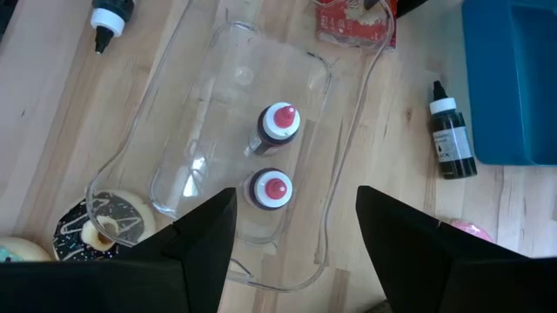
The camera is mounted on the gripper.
Question: Less than 40 cm from the camera: is that where the point at (128, 33) is? Answer in JSON.
Answer: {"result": true}

Question: Less than 40 cm from the camera: is that where the point at (81, 33) is? Answer in JSON.
Answer: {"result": true}

Question: Less than 20 cm from the camera: is that where the point at (418, 64) is? Answer in JSON.
Answer: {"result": false}

Question: Less than 3 cm from the camera: is that where the point at (426, 265) is? Answer in JSON.
Answer: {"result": false}

Question: Less than 10 cm from the camera: is that where the point at (300, 66) is? Answer in JSON.
Answer: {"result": false}

Question: Less than 5 cm from the camera: is that where the point at (424, 289) is? Answer in JSON.
Answer: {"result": false}

Question: How distant is the point at (81, 33) from the point at (128, 33), in cm? Answer in JSON.
Answer: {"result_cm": 4.5}

